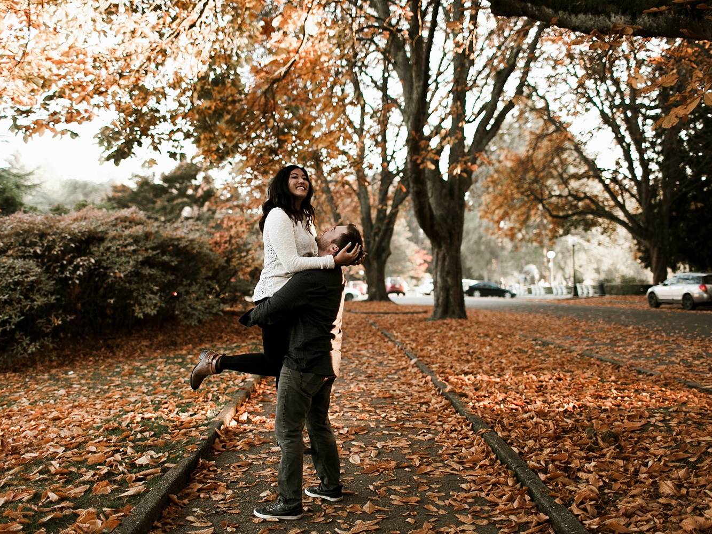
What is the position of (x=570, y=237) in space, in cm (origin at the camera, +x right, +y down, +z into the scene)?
(2043, -282, 5211)

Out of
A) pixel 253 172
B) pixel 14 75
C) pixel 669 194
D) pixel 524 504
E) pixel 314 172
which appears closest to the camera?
pixel 524 504

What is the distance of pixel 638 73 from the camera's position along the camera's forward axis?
7.28 metres

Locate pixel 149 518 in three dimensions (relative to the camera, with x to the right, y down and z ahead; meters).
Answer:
(-1.30, 1.58, 3.40)

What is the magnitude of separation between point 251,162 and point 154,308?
3.52 m

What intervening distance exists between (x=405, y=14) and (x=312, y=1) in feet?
9.13

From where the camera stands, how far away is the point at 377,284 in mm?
29451

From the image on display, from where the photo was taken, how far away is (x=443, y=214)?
1618 centimetres

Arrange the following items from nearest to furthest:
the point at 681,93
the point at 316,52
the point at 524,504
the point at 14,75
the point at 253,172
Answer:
the point at 524,504 → the point at 681,93 → the point at 14,75 → the point at 316,52 → the point at 253,172

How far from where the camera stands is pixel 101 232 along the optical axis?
421 inches

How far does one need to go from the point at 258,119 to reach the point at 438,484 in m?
7.62

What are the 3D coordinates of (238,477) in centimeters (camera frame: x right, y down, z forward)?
(-96, 171, 439)

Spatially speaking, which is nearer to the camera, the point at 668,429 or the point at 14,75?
the point at 668,429

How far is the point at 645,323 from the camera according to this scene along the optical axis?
16.4m

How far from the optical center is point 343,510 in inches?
149

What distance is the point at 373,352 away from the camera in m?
11.3

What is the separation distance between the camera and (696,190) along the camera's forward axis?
2800 centimetres

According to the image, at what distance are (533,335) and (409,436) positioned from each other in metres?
8.75

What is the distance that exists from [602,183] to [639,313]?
367 inches

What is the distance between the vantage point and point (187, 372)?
8790 millimetres

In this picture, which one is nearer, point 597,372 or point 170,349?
point 597,372

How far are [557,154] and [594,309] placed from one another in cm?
780

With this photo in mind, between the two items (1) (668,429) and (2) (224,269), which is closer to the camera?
(1) (668,429)
